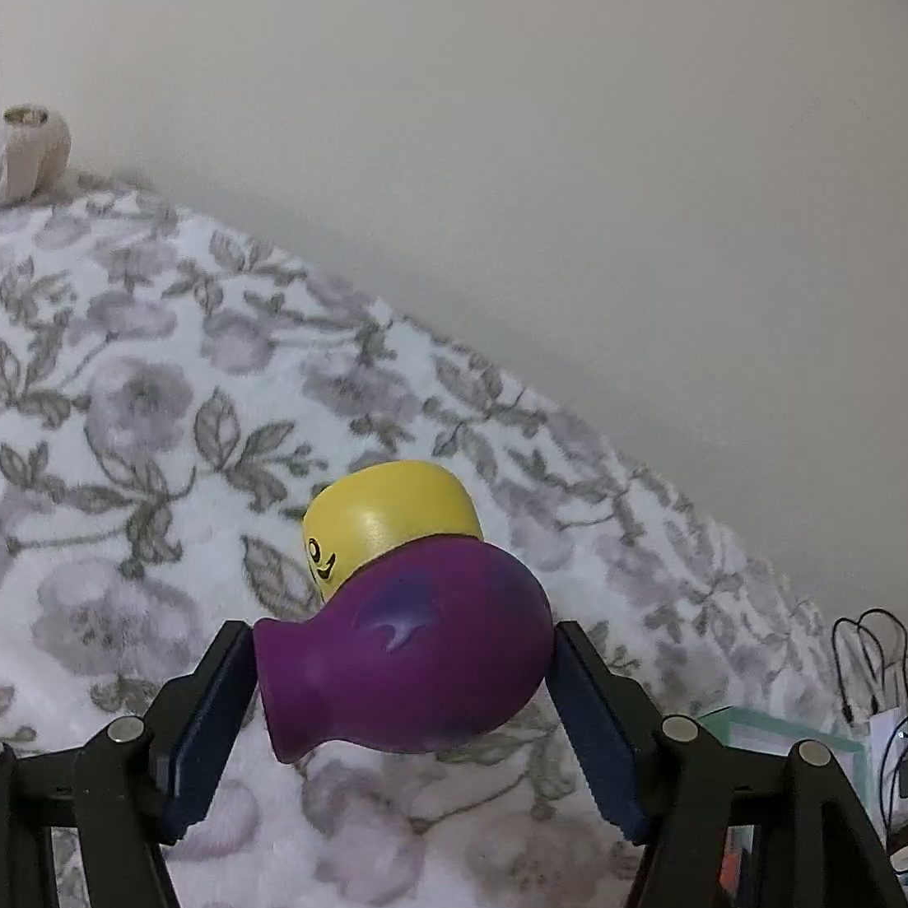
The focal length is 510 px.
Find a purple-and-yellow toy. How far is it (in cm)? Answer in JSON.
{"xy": [429, 640], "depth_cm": 9.1}
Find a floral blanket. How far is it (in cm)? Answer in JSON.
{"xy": [39, 443], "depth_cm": 20.7}
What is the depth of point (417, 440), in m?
0.296
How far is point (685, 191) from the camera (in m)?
0.258
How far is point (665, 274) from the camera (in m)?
0.303
